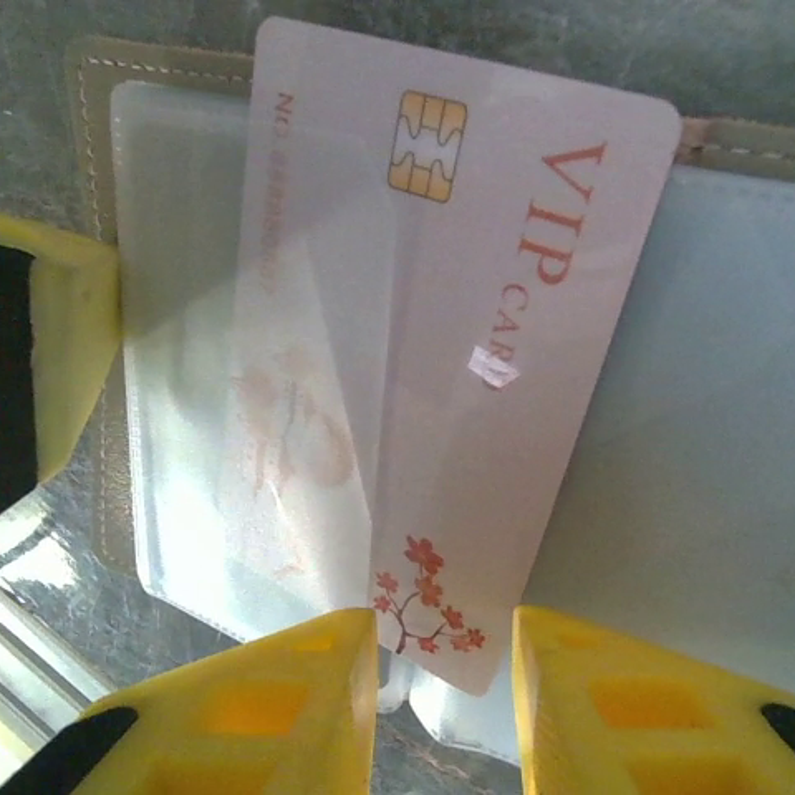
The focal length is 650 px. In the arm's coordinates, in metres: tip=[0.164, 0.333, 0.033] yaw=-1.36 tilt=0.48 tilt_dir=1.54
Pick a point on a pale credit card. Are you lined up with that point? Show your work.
Pale credit card: pixel (456, 206)
Going straight down, the gripper lands at: (460, 614)
Error right in the image: about -0.002 m
Error up in the image: about 0.060 m
Image right, in the arm's axes = (cos(yaw), sin(yaw)) = (cos(-1.36), sin(-1.36)) = (0.209, -0.978)
Image up, in the arm's axes = (-sin(yaw), cos(yaw)) = (0.978, 0.209)
Move = error right * image right + error up * image up = -0.002 * (0.209, -0.978) + 0.060 * (0.978, 0.209) = (0.058, 0.014) m
New position = tip + move = (0.164, 0.333) + (0.058, 0.014) = (0.222, 0.347) m
Length of the move = sqrt(0.058^2 + 0.014^2) = 0.060 m
Lined up (within 0.02 m)? 0.060 >= 0.02, so no
